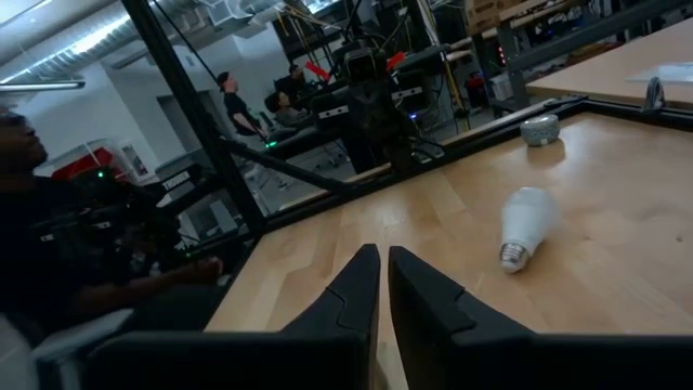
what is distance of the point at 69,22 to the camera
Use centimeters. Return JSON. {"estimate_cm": 321.7}
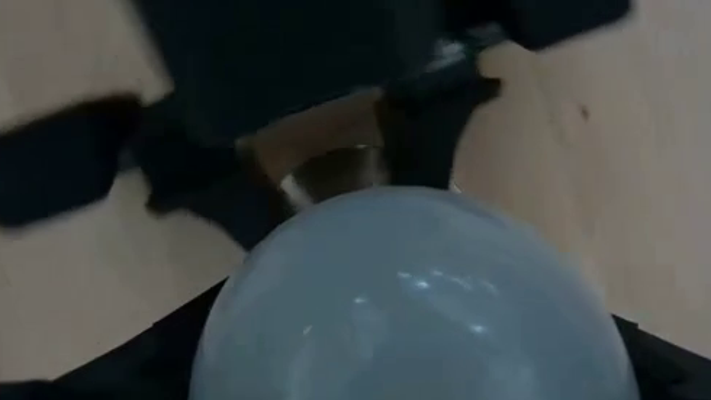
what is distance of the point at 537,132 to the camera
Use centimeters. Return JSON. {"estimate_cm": 20.5}
